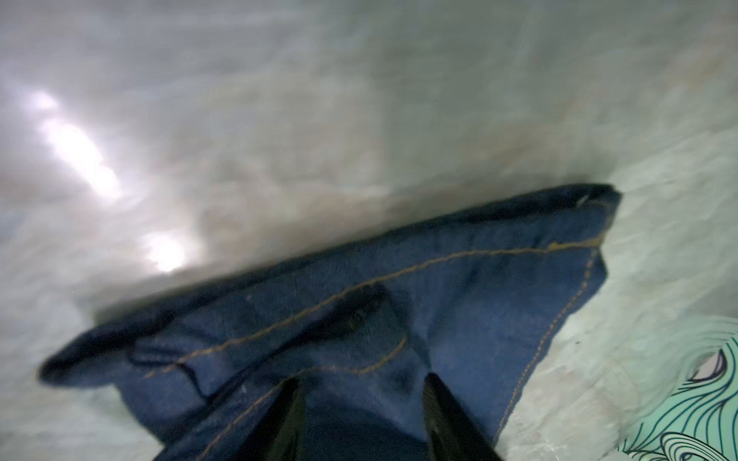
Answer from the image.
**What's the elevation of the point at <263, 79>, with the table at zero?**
0.0 centimetres

